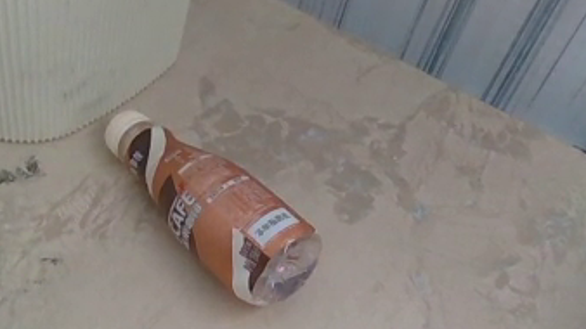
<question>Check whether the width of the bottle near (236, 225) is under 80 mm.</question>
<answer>yes</answer>
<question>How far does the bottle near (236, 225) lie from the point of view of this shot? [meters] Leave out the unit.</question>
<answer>0.373</answer>
